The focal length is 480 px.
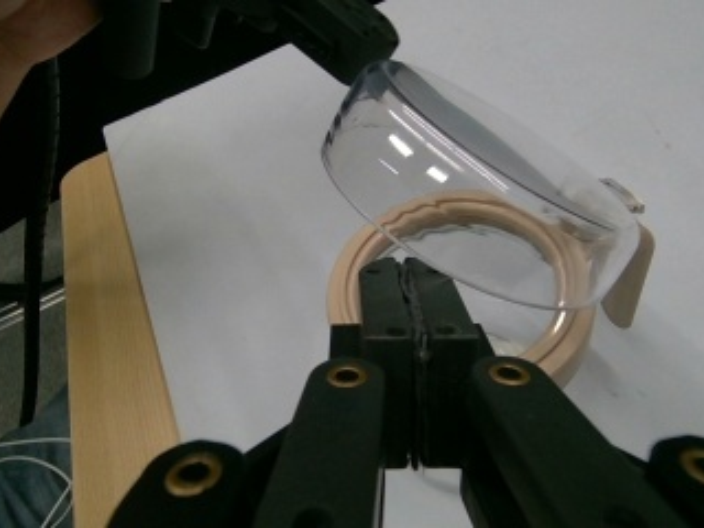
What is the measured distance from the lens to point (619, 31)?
367 millimetres

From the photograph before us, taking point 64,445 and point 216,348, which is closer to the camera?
point 216,348

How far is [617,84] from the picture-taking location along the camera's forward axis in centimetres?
32.8

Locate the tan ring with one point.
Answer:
(568, 331)

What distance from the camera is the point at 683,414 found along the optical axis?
0.626ft

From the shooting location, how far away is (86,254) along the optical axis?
0.36m

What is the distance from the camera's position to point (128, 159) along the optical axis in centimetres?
40.5

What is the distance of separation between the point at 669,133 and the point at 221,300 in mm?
292

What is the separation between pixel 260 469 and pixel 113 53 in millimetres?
234

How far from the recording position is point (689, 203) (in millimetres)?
253

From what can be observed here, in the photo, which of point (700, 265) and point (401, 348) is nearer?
point (401, 348)

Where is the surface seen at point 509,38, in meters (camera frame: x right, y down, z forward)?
(0.132, -0.189, 0.396)

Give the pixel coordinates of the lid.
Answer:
(467, 210)

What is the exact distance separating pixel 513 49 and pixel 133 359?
0.36 metres

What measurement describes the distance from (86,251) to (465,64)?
32.8 cm

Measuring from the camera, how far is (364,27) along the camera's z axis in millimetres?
174

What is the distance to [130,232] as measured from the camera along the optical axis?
1.137 feet

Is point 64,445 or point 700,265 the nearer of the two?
point 700,265

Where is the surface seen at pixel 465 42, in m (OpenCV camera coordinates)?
(0.097, -0.189, 0.406)
